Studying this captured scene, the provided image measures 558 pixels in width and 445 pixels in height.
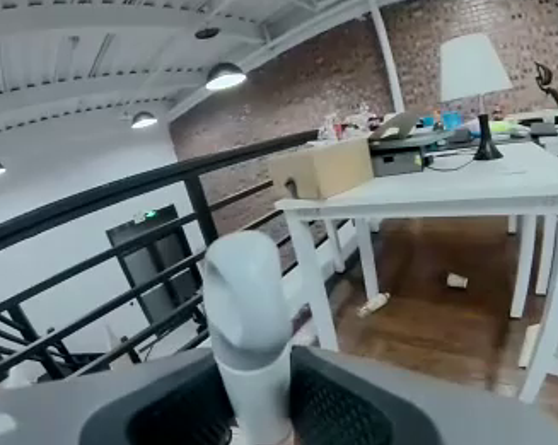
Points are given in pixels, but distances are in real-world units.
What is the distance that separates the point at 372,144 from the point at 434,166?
205 mm

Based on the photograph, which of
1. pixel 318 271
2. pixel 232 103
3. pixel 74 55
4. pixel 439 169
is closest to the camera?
pixel 439 169

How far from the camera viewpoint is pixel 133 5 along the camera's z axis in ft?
6.536

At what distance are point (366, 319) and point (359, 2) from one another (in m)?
3.473

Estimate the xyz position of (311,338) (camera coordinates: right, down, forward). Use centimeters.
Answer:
(16.0, 57.0, 121.0)

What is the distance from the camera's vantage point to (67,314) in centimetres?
386.4

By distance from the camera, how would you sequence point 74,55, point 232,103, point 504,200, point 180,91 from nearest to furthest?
point 504,200 → point 74,55 → point 232,103 → point 180,91

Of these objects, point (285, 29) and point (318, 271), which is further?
point (285, 29)

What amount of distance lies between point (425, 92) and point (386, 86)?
49.2cm

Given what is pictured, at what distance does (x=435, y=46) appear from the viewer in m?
2.320

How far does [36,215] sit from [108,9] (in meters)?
2.577

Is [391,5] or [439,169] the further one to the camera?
[391,5]

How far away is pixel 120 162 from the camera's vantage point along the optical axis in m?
4.783

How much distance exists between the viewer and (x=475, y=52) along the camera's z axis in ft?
1.694

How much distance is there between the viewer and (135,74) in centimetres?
360.1

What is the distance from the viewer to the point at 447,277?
4.137 ft

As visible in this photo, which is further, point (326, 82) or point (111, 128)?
point (111, 128)

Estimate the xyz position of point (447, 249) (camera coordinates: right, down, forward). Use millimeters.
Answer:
(1152, 192, 1592)

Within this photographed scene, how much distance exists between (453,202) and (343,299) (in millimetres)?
1055

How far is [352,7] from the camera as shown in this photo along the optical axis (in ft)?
8.511

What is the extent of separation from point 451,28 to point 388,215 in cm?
306.8

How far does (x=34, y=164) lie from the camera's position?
138.15 inches

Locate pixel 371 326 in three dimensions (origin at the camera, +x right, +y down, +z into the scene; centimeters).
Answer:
(44.7, 50.6, 117.7)
